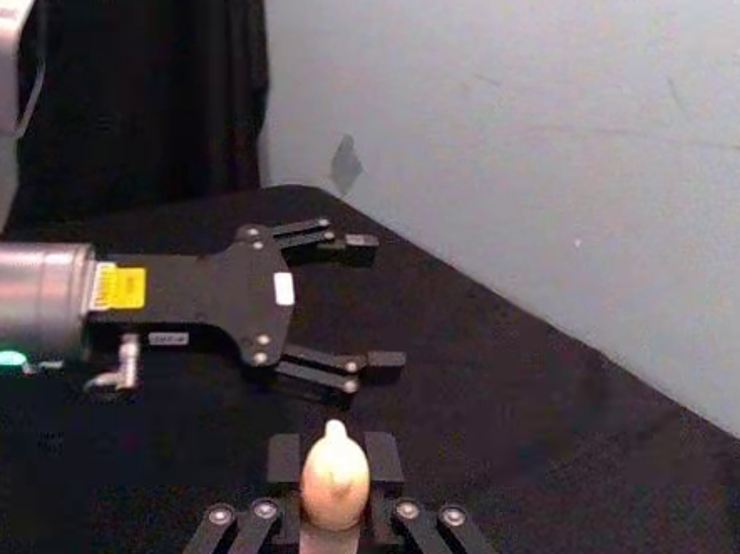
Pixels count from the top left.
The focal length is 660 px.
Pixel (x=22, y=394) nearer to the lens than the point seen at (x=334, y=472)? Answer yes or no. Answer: no
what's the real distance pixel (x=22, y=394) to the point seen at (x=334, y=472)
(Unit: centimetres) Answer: 37.2 cm
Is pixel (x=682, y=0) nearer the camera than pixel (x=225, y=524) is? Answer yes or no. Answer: no
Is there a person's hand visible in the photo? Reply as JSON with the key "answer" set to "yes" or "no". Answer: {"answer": "no"}
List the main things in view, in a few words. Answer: Two robot grippers, pale rounded object, black cloth, pale wall
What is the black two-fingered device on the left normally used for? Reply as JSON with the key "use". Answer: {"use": "gripping and picking up objects"}
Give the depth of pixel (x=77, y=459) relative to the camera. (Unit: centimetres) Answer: 38.6 cm
